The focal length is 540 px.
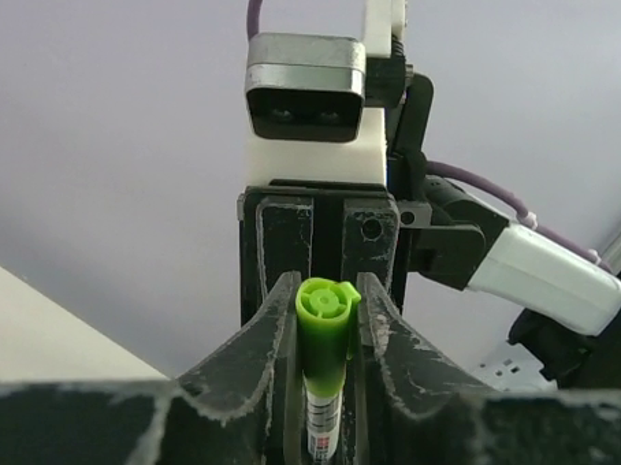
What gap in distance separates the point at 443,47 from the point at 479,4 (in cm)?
6.9

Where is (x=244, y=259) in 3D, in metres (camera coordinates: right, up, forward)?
(-0.027, -0.011, 0.219)

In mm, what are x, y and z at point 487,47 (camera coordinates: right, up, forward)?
(229, 240, 671)

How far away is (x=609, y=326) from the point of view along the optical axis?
1.427ft

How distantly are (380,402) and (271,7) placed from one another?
25.64 inches

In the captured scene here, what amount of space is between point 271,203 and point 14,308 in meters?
0.500

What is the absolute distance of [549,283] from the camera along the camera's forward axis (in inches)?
15.32

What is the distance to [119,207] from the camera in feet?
2.280

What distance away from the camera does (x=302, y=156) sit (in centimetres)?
21.7

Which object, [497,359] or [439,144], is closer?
[497,359]

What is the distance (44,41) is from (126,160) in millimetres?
167

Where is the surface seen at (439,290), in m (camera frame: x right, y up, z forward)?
(0.185, -0.083, 0.758)

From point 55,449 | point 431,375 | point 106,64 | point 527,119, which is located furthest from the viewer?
point 527,119

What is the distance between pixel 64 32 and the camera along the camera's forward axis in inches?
25.25

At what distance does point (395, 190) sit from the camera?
1.023 ft

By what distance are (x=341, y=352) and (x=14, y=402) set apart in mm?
92

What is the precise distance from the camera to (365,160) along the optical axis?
217 mm

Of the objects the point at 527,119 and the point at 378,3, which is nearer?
the point at 378,3

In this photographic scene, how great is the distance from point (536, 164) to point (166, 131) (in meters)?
0.493

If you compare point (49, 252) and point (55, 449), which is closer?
point (55, 449)

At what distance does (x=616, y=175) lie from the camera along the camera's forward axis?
72.2cm

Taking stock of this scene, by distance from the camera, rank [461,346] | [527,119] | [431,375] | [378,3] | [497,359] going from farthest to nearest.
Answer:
[461,346] → [527,119] → [497,359] → [378,3] → [431,375]

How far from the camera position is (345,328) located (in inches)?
4.57
